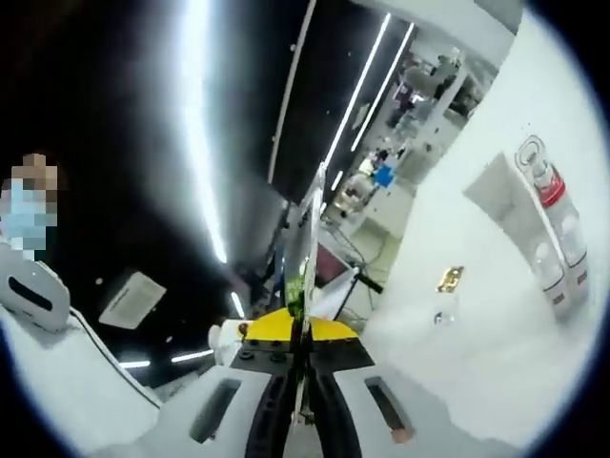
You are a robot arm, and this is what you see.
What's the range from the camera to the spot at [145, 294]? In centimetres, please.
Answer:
roughly 204 centimetres
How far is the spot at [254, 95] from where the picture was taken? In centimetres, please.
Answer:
roughly 237 centimetres
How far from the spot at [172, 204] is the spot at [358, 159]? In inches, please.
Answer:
roughly 179 inches
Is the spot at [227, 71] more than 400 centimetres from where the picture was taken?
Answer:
nope
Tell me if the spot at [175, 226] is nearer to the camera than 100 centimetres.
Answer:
nope
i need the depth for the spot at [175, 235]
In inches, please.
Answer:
roughly 98 inches
